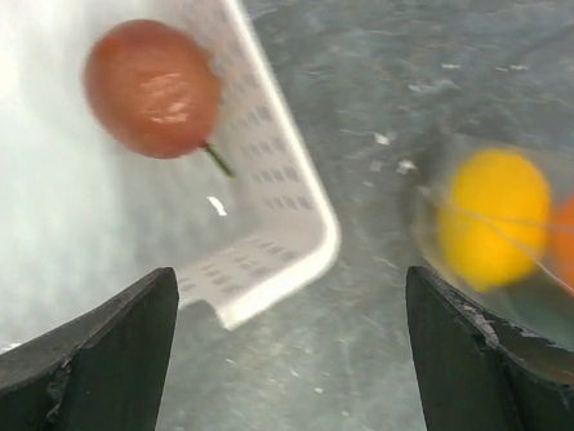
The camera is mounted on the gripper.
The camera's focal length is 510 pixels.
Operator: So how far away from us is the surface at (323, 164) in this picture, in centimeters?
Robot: It's 31.1 cm away.
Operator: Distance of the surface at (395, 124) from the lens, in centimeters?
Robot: That's 32.7 cm.
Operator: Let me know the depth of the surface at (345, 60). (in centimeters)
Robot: About 31.3 cm.
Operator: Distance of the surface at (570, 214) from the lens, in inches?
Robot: I'd say 10.2 in.
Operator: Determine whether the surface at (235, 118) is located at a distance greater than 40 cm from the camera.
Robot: No.
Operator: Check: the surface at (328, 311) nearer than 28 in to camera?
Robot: Yes.
